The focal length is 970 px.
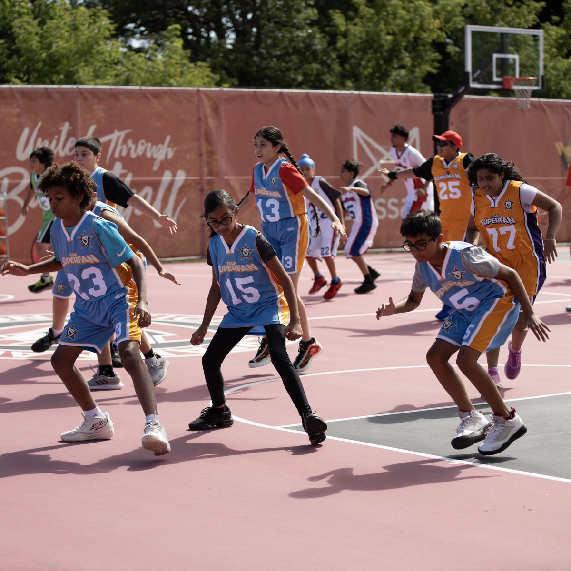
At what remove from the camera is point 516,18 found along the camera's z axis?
34.0 meters

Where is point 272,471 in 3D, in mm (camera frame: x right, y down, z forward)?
(-69, 1012, 5266)

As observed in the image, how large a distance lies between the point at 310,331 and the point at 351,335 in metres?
0.55

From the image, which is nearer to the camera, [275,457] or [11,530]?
[11,530]

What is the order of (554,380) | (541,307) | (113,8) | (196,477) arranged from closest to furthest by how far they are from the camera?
(196,477) < (554,380) < (541,307) < (113,8)

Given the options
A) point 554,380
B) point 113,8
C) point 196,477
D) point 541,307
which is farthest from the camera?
point 113,8

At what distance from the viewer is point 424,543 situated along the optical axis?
161 inches

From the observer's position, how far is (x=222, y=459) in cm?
556

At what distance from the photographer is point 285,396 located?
23.7ft

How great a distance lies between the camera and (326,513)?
4.50m

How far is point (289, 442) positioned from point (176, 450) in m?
0.69

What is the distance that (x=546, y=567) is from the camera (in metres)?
3.77

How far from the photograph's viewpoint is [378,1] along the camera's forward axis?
104 ft

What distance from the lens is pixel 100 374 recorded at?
770cm

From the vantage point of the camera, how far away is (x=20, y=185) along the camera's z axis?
725 inches

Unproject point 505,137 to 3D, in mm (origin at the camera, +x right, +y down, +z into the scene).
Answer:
(5205, -3505, 22859)

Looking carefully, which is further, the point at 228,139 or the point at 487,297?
the point at 228,139

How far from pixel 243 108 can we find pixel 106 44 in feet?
35.3

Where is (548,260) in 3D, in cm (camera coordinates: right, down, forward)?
(204, -20, 750)

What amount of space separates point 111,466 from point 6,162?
46.2 ft

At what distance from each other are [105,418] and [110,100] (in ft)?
46.6

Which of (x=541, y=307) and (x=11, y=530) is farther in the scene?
(x=541, y=307)

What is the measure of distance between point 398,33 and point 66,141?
1574 centimetres
